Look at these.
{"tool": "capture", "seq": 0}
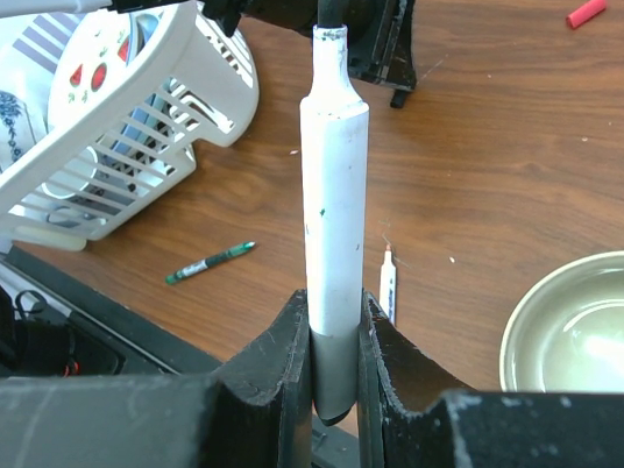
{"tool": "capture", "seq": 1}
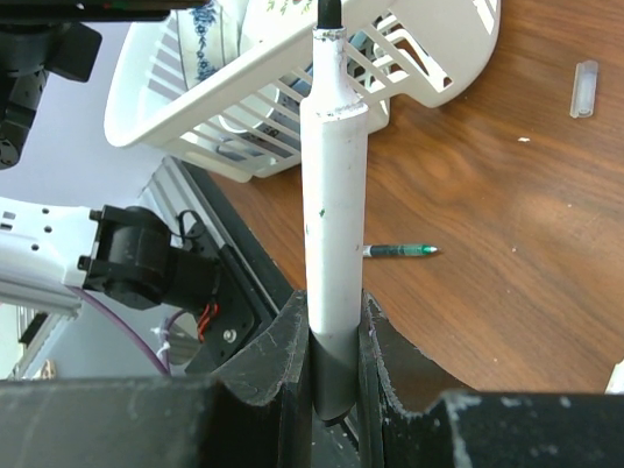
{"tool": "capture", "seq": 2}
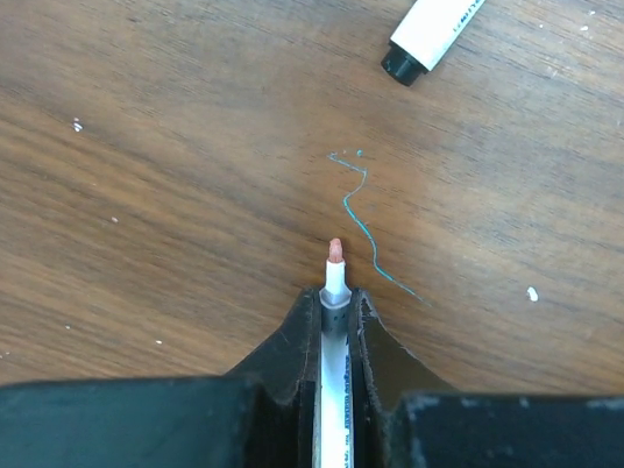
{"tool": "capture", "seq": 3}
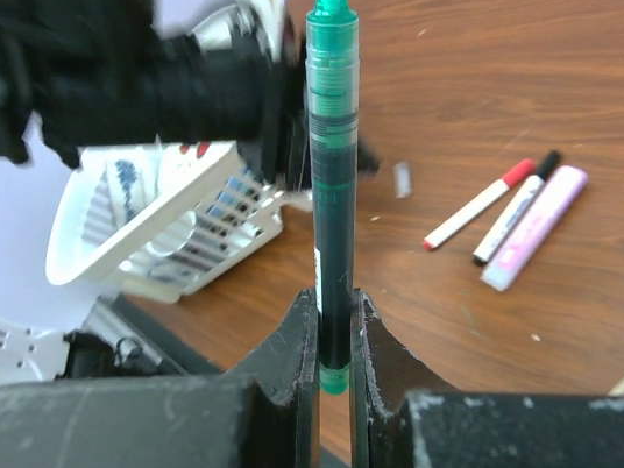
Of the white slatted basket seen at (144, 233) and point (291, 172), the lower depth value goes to point (291, 172).
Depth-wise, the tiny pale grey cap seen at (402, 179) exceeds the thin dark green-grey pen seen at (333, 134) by 406 mm.
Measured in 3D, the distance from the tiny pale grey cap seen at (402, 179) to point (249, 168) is 234 mm.
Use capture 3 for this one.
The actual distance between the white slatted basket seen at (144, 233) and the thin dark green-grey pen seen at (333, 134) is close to 447 mm.
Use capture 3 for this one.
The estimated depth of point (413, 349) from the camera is 402 mm.
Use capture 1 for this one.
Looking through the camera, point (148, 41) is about 556 mm away.
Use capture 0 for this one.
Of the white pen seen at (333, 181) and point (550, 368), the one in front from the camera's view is the white pen seen at (333, 181).
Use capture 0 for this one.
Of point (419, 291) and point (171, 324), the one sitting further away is point (171, 324).
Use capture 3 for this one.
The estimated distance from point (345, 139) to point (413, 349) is 345 mm.
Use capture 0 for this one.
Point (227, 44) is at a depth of 498 mm.
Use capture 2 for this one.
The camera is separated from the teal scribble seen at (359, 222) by 142 mm.
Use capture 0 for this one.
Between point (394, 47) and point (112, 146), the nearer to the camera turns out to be point (394, 47).
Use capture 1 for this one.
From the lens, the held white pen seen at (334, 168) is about 86 mm away.
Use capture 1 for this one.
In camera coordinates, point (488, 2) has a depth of 350 mm.
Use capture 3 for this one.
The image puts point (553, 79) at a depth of 434 mm.
